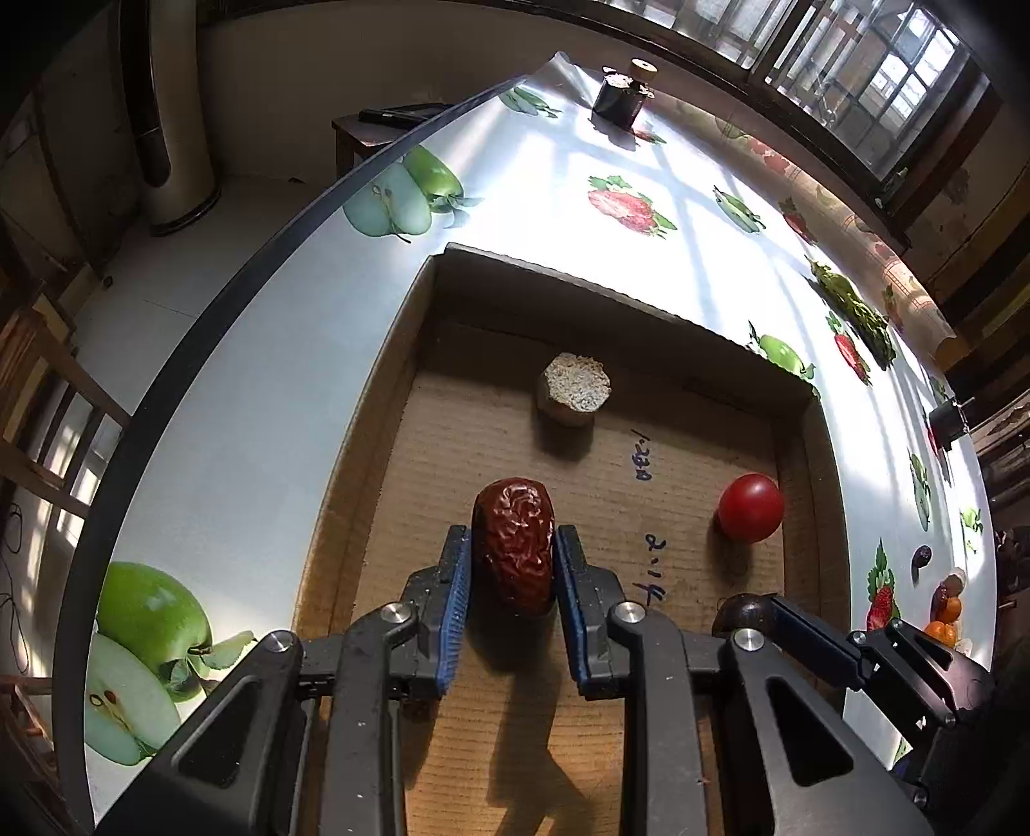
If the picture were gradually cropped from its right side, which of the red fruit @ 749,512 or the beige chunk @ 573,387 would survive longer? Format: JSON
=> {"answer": "the beige chunk"}
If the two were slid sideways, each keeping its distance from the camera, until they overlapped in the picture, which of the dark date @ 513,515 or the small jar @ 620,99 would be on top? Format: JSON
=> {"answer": "the dark date"}
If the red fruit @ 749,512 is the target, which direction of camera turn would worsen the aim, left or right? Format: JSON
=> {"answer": "left"}
